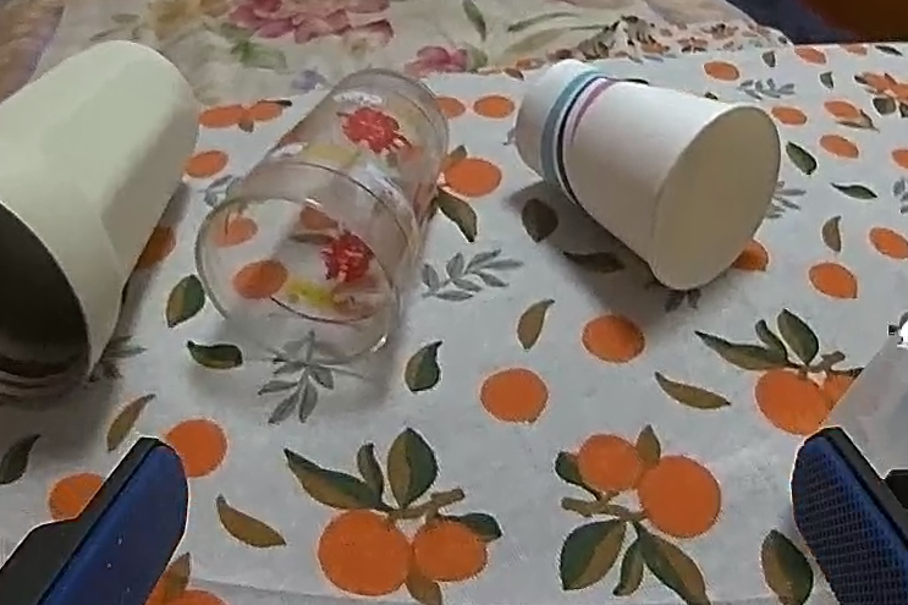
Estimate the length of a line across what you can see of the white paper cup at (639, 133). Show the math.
Physical size ≈ 10.0 cm
Edge pixels: (560, 62), (754, 235)
Size in pixels = sqrt((754 - 560)^2 + (235 - 62)^2) = 260 px
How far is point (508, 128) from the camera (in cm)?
35.5
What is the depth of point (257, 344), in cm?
24.5
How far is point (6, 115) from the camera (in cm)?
20.9
